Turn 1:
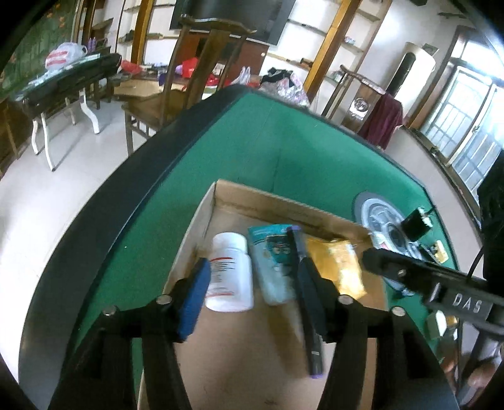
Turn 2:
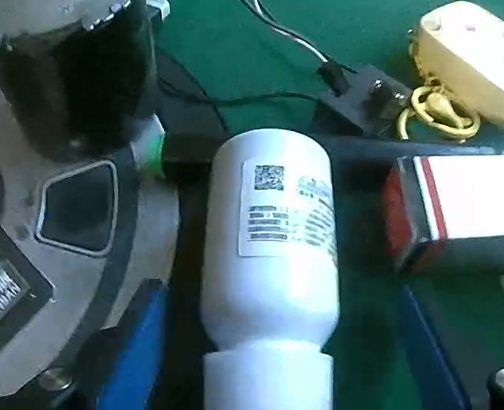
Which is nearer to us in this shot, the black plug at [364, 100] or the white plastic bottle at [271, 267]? the white plastic bottle
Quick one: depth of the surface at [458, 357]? About 6.6 cm from the camera.
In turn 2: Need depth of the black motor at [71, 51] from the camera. Maybe 11.7 cm.
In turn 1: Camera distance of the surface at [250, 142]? I'd say 30.6 cm.
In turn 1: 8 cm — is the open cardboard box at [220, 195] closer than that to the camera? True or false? False.
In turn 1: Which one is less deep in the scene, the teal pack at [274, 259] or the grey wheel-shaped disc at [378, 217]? It looks like the teal pack is nearer.
